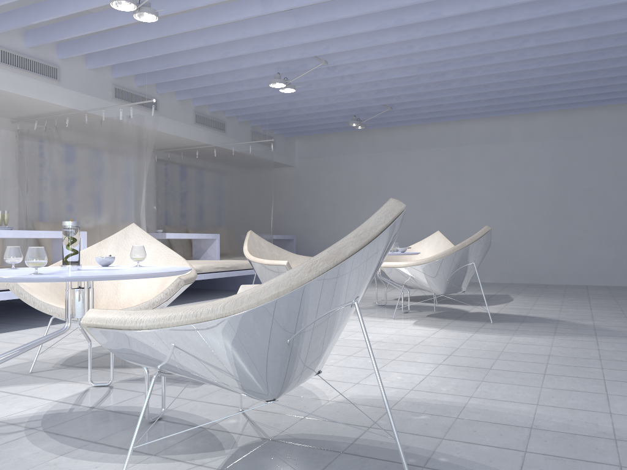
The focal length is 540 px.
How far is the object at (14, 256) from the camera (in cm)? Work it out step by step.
Opposite edges: (13, 246), (13, 268)
Real span ≈ 9.1 cm
Span in pixels = 268 - 246 = 22 px
Distance = focal length · real span / span in pixels = 540 · 9.1 / 22 = 223.4 cm
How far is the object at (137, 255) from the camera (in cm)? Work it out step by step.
Opposite edges: (138, 245), (138, 266)
Real span ≈ 9.2 cm
Span in pixels = 266 - 245 = 21 px
Distance = focal length · real span / span in pixels = 540 · 9.2 / 21 = 236.6 cm
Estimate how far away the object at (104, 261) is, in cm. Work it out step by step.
Opposite edges: (95, 259), (115, 258)
Real span ≈ 8.6 cm
Span in pixels = √((115 - 95)² + (259 - 258)²) = 20 px
Distance = focal length · real span / span in pixels = 540 · 8.6 / 20 = 232.2 cm
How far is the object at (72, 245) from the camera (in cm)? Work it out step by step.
Opposite edges: (71, 220), (71, 265)
Real span ≈ 16.9 cm
Span in pixels = 265 - 220 = 45 px
Distance = focal length · real span / span in pixels = 540 · 16.9 / 45 = 202.8 cm
